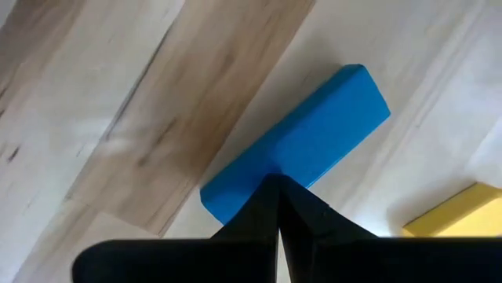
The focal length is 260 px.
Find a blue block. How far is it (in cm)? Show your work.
Position in the image: (302, 146)
Edge pixels: (217, 219), (375, 84)
Span in pixels = √((375 − 217)² + (219 − 84)²) = 208 px
Real span ≈ 8.7 cm
Distance = focal length × real span ÷ span in pixels = 260 × 8.7 ÷ 208 = 10.9 cm
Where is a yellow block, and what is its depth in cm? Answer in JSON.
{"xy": [466, 216], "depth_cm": 14.0}
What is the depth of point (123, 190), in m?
0.10
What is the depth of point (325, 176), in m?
0.13
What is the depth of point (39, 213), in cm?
9.8
